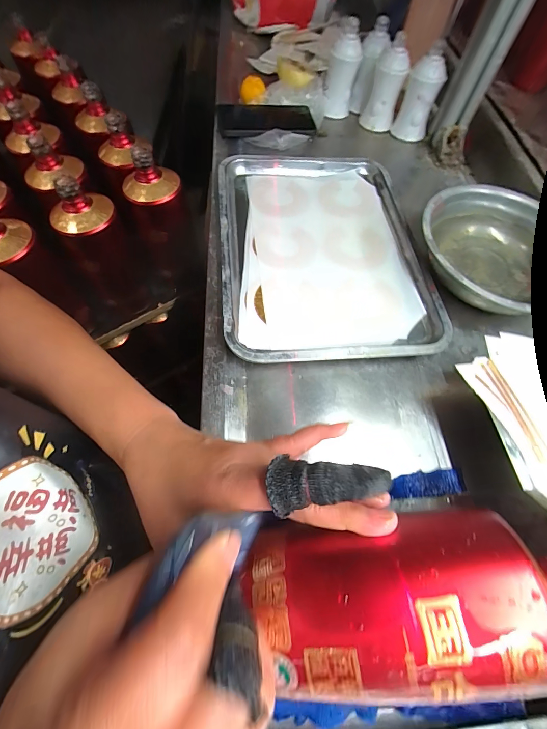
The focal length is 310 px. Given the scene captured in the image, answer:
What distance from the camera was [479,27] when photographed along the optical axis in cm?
42.6

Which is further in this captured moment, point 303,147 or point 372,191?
point 303,147

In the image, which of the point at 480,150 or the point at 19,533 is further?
the point at 480,150

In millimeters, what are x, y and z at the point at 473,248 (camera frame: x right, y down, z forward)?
(278, -161, 428)

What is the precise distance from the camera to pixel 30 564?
0.18 m

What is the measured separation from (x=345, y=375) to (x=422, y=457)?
11.0 centimetres

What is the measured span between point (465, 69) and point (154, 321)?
0.64 m

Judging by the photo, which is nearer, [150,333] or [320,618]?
[320,618]

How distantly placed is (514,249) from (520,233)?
4.8cm

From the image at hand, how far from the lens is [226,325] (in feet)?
1.07

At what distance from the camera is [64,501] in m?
0.19

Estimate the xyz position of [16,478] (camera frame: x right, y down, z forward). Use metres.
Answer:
(-0.144, 0.064, 0.172)

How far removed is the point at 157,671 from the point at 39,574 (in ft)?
0.44

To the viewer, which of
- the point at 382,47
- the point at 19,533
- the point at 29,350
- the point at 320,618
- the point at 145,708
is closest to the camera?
the point at 145,708

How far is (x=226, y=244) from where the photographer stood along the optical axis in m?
0.38

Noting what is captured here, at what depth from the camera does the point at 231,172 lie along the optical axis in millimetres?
454

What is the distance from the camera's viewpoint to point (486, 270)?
0.40 metres

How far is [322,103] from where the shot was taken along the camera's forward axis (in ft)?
1.85

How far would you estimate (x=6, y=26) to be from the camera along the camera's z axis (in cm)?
63.1

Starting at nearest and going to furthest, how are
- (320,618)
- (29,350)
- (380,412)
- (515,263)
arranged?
1. (320,618)
2. (29,350)
3. (380,412)
4. (515,263)

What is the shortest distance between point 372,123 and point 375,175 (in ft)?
0.55

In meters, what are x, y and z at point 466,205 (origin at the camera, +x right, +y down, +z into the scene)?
(0.263, -0.216, 0.420)

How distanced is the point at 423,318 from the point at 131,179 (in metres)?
0.41
